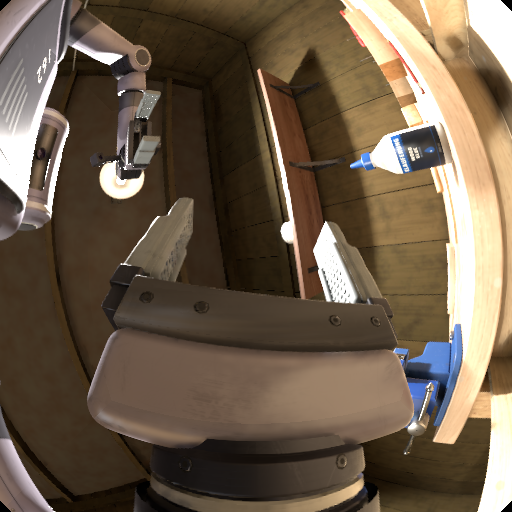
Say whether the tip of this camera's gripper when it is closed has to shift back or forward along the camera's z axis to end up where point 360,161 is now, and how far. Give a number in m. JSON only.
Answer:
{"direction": "forward", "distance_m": 0.147}

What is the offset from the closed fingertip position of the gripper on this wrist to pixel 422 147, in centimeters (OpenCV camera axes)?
(23.3, -13.1, 5.6)

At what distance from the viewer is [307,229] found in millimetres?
919

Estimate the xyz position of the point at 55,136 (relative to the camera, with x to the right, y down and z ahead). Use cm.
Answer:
(-38.5, -23.0, 23.2)

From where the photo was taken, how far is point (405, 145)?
224mm

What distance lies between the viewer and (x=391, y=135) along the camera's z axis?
236 mm

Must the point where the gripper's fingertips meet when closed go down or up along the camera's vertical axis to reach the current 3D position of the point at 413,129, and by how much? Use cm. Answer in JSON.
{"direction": "up", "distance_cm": 15.8}

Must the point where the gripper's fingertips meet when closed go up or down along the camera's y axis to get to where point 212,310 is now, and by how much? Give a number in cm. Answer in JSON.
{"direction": "down", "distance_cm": 3.8}

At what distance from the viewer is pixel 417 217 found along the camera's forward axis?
0.68 meters

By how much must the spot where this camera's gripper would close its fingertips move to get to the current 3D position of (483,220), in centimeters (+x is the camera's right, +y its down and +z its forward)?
(28.3, -2.3, 0.3)

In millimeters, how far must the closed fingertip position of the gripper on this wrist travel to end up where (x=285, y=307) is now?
94

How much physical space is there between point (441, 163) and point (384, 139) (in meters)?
0.10

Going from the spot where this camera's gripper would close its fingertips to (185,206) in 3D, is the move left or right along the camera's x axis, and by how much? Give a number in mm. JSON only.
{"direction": "left", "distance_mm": 46}

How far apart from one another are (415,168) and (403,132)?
2.25 inches

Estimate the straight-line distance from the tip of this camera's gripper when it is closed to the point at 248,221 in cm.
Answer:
131.2

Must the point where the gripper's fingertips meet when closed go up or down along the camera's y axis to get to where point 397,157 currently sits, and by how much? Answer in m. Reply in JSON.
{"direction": "up", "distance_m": 0.123}

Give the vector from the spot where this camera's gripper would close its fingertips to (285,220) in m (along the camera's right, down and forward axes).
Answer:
(0.168, -0.182, 1.054)

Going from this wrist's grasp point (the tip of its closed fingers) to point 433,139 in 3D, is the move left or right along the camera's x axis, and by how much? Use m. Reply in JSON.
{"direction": "right", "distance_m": 0.242}

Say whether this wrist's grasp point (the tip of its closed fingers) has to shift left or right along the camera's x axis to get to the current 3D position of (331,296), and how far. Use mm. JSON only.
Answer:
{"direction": "right", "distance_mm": 44}

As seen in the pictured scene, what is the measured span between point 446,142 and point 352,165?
0.17m
